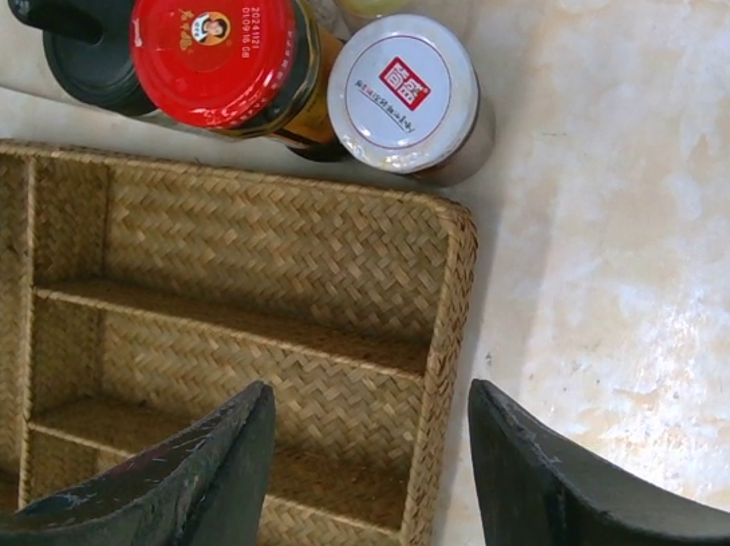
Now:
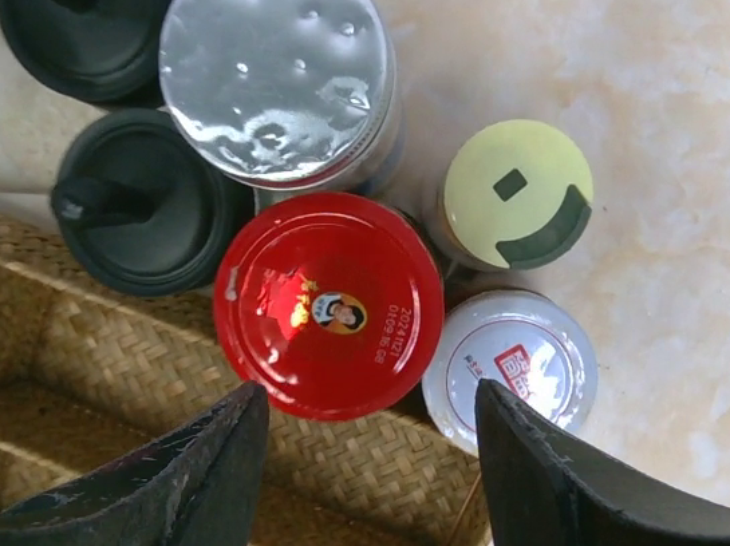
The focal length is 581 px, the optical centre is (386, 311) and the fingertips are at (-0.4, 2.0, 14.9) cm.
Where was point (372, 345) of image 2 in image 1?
[238, 45]
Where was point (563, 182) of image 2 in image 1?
out of view
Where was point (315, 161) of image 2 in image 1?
out of view
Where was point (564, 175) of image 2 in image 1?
out of view
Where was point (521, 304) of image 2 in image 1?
[392, 22]
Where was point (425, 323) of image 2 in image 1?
[271, 15]
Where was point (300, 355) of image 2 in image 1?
[192, 71]
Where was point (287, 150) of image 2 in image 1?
out of view
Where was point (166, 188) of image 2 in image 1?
[106, 7]
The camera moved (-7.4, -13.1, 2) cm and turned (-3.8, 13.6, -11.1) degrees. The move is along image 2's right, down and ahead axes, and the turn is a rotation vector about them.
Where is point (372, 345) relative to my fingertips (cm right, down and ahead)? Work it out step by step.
In image 1: (238, 45)
Lens distortion: small
Without the rotation = (238, 45) rotated by (3.8, -13.6, 11.1) degrees = (138, -70)
Shift in y = -70 − 345 = -415 px
Pixels from centre = -70 − 311 = -381 px
Depth = (focal length × move down − pixels from centre × move ahead) ÷ shift = (581 × (-13.1) − (-381) × 2) ÷ (-415) = (-7611.1 − (-762)) ÷ (-415) = -6849.1 ÷ (-415) = 16.5 cm
Right of the camera = (x − centre x) × depth ÷ focal length = (372 − 386) × 16.5 ÷ 581 = -0.4 cm
Down from the camera = (y − centre y) × depth ÷ focal length = (345 − 311) × 16.5 ÷ 581 = 1.0 cm
From the fingertips = (right, down, depth) − fingertips = (-0.4, 1.0, 16.5) − (-0.4, 2.0, 14.9) = (0.0, -1.0, 1.6) cm
Between the fingers? no
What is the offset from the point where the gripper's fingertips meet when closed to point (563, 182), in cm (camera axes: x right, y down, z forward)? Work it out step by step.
In image 1: out of view, so can't triangulate
Depth ≈ 18.0 cm
Right of the camera = (x − centre x) × depth ÷ focal length = (563 − 386) × 18.0 ÷ 581 = 5.5 cm
Down from the camera = (y − centre y) × depth ÷ focal length = (182 − 311) × 18.0 ÷ 581 = -4.0 cm
From the fingertips = (right, down, depth) − fingertips = (5.5, -4.0, 18.0) − (-0.4, 2.0, 14.9) = (5.9, -6.0, 3.1) cm
Between the fingers? no
